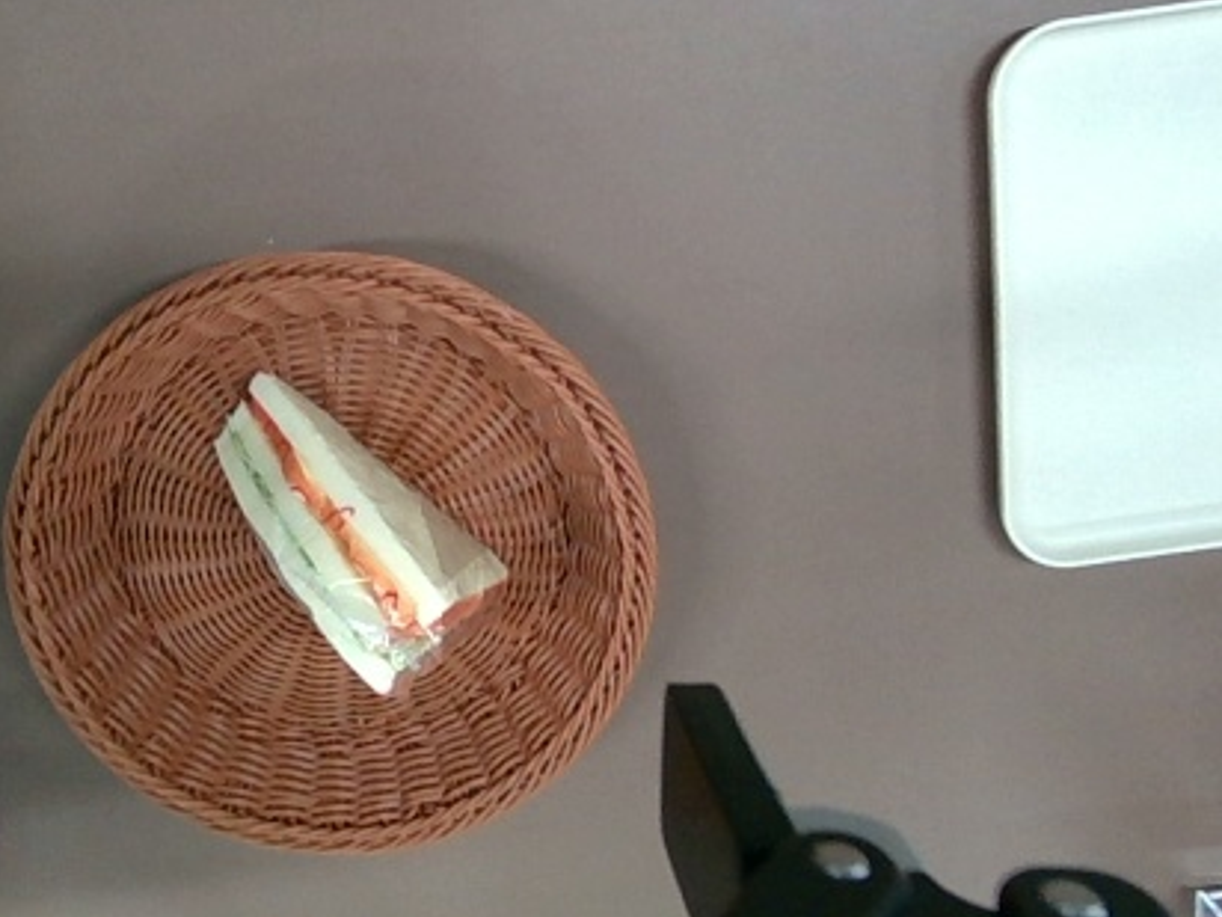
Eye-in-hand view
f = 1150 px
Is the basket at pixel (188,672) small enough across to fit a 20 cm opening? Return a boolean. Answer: False
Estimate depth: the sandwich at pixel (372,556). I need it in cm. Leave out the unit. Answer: 46.3
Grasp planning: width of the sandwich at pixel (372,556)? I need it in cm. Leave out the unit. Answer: 6.4
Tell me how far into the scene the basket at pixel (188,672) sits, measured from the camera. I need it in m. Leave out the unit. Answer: 0.576
